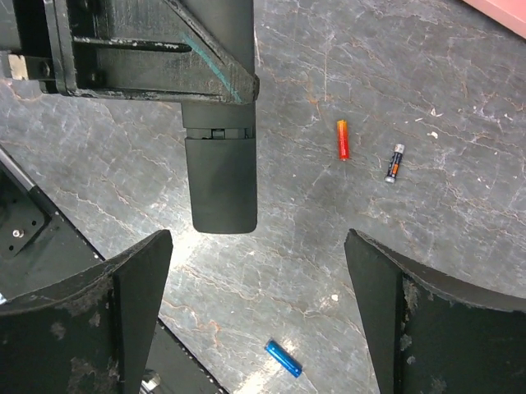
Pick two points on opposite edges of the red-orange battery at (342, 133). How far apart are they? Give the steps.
True size ≈ 4.4 cm
Endpoints: (341, 120), (344, 159)
Size in the image = √((344 − 341)² + (159 − 120)²) = 39 px
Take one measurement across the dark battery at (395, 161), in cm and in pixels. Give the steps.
True size ≈ 4.2 cm
Endpoints: (389, 182), (401, 145)
Size in the image = √((401 − 389)² + (182 − 145)²) = 39 px
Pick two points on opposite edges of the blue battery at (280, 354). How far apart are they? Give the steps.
True size ≈ 4.3 cm
Endpoints: (268, 343), (300, 373)
Size in the image = √((300 − 268)² + (373 − 343)²) = 44 px
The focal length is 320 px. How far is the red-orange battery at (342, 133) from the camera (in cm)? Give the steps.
Distance from the camera = focal length × true size ÷ size in the image = 320 × 4.4 ÷ 39 = 36.1 cm
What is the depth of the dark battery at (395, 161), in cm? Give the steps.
Distance from the camera = focal length × true size ÷ size in the image = 320 × 4.2 ÷ 39 = 34.5 cm
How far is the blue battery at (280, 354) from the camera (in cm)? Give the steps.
Distance from the camera = focal length × true size ÷ size in the image = 320 × 4.3 ÷ 44 = 31.3 cm
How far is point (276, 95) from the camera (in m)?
0.371
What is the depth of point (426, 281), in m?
0.086
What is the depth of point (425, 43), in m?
0.356
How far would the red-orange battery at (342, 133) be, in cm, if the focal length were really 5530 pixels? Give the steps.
Distance from the camera = focal length × true size ÷ size in the image = 5530 × 4.4 ÷ 39 = 623.9 cm
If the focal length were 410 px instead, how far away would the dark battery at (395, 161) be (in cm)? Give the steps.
Distance from the camera = focal length × true size ÷ size in the image = 410 × 4.2 ÷ 39 = 44.2 cm
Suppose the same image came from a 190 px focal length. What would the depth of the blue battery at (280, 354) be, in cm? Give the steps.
Distance from the camera = focal length × true size ÷ size in the image = 190 × 4.3 ÷ 44 = 18.6 cm
